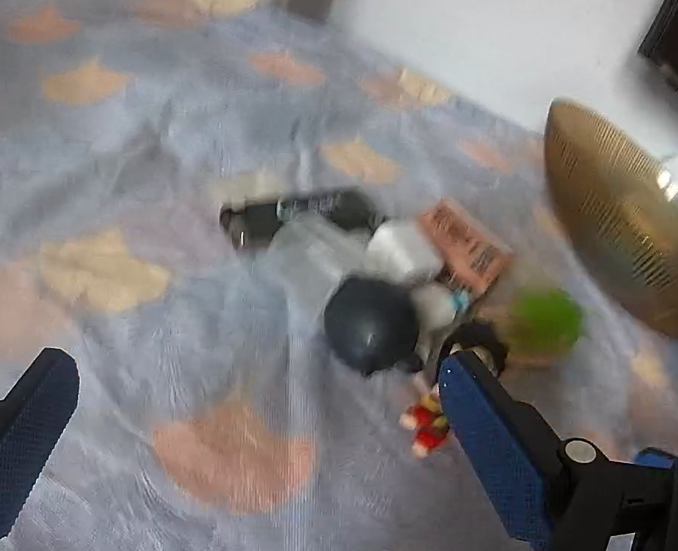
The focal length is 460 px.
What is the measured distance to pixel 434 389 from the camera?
200mm

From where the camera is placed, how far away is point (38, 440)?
0.075m

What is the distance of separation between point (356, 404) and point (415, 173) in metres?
0.184

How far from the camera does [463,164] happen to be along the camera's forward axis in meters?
0.348

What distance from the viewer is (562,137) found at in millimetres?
293

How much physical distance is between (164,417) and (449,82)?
425 millimetres

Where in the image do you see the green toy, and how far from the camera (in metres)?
(546, 323), 0.222 metres

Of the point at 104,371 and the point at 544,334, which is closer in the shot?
the point at 104,371

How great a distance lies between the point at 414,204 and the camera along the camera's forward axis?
0.287 meters

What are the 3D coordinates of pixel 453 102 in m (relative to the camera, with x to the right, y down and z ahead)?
(0.110, -0.154, 0.394)

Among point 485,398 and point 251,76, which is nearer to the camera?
point 485,398

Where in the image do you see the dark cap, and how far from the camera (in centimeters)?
(370, 323), 17.3 centimeters

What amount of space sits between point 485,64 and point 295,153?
280mm

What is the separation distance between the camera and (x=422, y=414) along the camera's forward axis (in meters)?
0.182

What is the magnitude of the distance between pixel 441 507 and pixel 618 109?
0.512 meters

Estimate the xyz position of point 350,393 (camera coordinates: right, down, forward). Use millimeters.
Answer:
(6, 48, 184)

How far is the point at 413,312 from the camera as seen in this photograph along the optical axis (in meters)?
0.183

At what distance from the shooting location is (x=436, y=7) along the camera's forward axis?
15.04 inches
